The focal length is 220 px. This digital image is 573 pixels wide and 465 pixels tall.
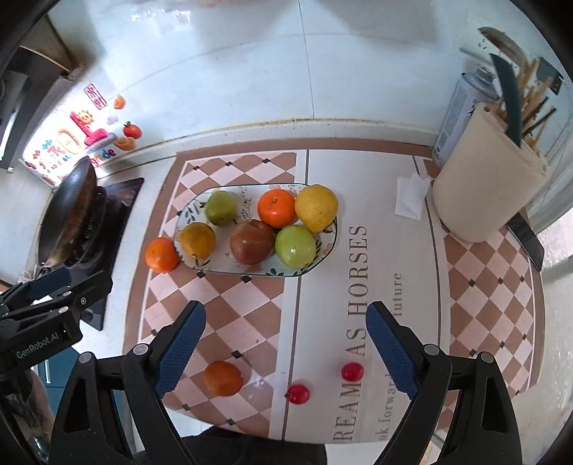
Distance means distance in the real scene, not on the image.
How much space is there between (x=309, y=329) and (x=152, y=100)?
534mm

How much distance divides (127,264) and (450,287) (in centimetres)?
61.9

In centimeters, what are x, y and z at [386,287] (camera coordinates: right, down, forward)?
(15.0, 6.6, 29.9)

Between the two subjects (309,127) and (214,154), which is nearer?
(309,127)

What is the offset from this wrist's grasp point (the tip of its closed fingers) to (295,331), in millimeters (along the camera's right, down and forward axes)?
(14, 89, 169)

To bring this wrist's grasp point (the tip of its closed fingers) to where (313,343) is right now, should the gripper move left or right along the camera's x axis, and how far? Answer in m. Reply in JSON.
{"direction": "right", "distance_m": 0.039}

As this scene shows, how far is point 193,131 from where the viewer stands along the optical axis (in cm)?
43.4

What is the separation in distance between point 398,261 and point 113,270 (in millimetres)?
575

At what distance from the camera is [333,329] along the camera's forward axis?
0.290 metres

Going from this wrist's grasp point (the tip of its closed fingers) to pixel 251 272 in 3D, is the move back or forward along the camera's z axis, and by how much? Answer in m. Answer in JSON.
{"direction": "forward", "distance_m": 0.184}

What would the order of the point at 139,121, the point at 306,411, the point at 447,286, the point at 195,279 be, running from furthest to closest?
the point at 139,121, the point at 195,279, the point at 447,286, the point at 306,411

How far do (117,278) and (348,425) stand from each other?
0.521 metres

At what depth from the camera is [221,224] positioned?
0.349m

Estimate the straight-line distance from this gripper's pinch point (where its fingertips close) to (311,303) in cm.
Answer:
19.1

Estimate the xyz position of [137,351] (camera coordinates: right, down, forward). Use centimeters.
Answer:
(-5.8, 4.3, 6.5)

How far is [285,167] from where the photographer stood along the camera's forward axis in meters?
0.410

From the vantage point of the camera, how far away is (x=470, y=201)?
238 millimetres

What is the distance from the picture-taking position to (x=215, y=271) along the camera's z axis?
32.0 centimetres

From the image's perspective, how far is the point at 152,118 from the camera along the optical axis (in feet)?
1.254

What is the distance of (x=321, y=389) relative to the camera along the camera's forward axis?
0.850ft

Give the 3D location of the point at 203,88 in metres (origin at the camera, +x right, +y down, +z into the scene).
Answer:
(-0.156, -0.296, 0.325)

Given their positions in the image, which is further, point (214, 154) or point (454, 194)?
point (214, 154)

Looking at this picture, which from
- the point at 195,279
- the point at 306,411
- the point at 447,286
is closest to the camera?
the point at 306,411

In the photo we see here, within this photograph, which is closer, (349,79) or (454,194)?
(454,194)

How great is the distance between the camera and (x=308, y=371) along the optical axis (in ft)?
0.893

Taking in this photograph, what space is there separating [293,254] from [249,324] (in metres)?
0.126

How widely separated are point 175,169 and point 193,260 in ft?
0.887
